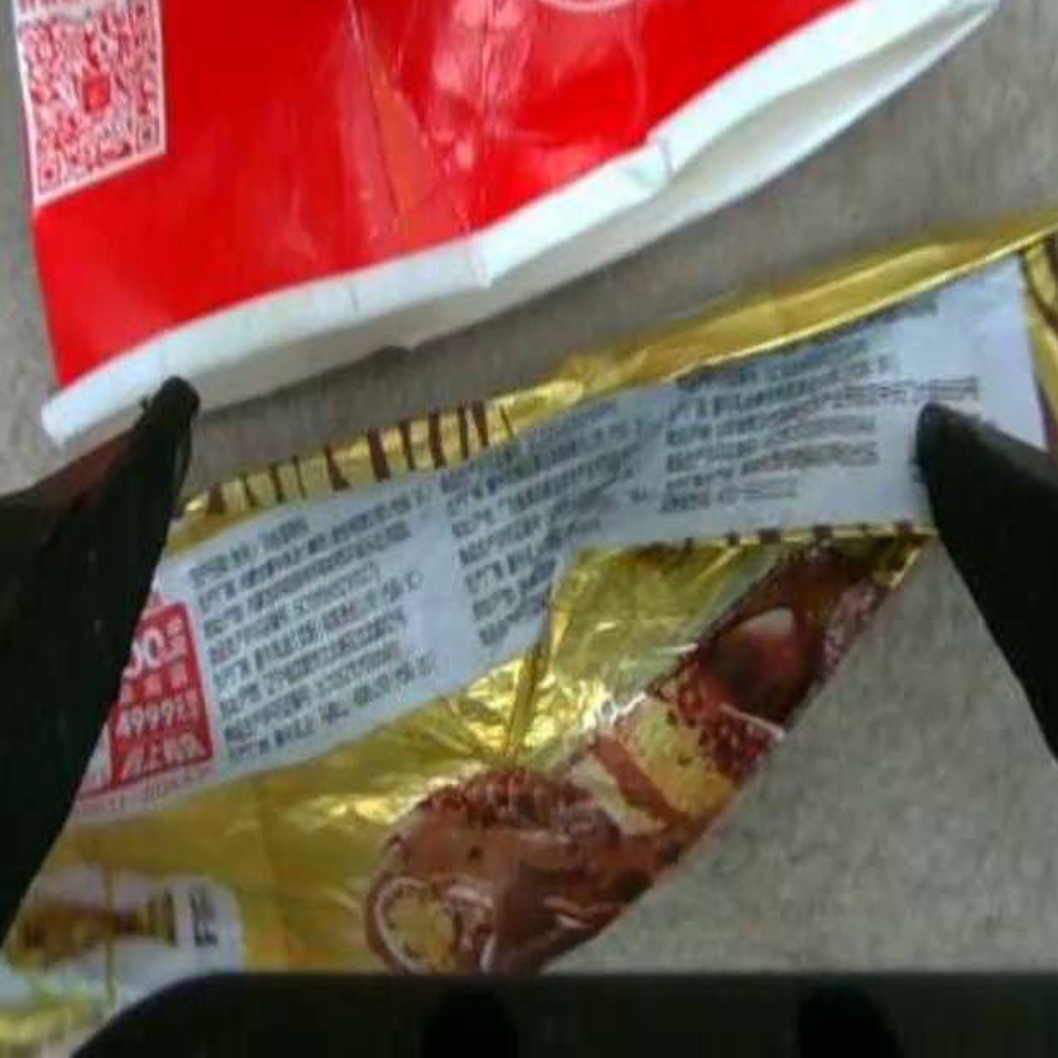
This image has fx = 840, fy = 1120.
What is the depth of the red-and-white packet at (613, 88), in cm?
15.2
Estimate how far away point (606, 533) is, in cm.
14.0
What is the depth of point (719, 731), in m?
0.14
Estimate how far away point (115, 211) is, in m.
0.15
